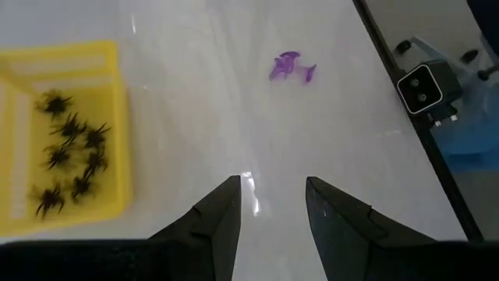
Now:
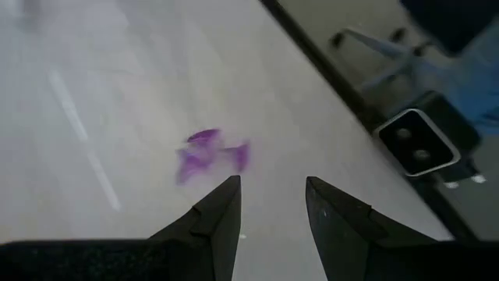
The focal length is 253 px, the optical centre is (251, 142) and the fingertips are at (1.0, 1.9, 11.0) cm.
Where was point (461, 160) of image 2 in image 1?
[443, 99]
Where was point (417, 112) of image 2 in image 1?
[426, 67]
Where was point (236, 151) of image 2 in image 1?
[306, 70]
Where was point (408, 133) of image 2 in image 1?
[417, 82]
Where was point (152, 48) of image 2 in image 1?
out of view
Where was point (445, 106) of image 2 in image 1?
[446, 68]
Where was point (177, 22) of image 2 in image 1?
out of view
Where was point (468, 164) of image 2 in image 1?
[448, 103]
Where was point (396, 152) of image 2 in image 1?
[407, 96]
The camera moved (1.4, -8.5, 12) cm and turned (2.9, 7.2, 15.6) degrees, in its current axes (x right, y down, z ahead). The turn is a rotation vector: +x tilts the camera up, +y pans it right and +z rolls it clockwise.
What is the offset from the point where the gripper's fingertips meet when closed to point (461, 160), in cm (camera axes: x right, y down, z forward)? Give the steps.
Match in image 1: (443, 99)
Lens distortion: small
Corrected for the turn = (443, 99) rotated by (-2.9, -7.2, -15.6) degrees = (381, 73)
Shift in y = 73 - 160 = -87 px
Pixels from centre = 73 - 142 = -69 px
Depth = (focal length · move down - pixels from centre · move ahead) / shift = (253 · (-8.5) - (-69) · 12) / (-87) = (-2150.5 - (-828)) / (-87) = -1322.5 / (-87) = 15.2 cm
Right of the camera ≈ 12.8 cm
Down from the camera ≈ 1.1 cm
Offset = (right, down, depth) - fingertips = (12.8, 1.1, 15.2) - (1.0, 1.9, 11.0) = (11.8, -0.8, 4.2) cm
Between the fingers? no
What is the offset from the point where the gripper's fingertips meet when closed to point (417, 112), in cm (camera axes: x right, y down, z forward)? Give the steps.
Match in image 1: (426, 67)
Lens distortion: small
Corrected for the turn = (426, 67) rotated by (-2.9, -7.2, -15.6) degrees = (358, 49)
Shift in y = 49 - 112 = -63 px
Pixels from centre = 49 - 142 = -93 px
Depth = (focal length · move down - pixels from centre · move ahead) / shift = (253 · (-8.5) - (-93) · 12) / (-63) = (-2150.5 - (-1116)) / (-63) = -1034.5 / (-63) = 16.4 cm
Right of the camera = (x - centre x) · depth / focal length = (417 - 251) · 16.4 / 253 = 10.8 cm
Down from the camera = (y - centre y) · depth / focal length = (112 - 142) · 16.4 / 253 = -1.9 cm
Offset = (right, down, depth) - fingertips = (10.8, -1.9, 16.4) - (1.0, 1.9, 11.0) = (9.8, -3.8, 5.4) cm
Between the fingers? no
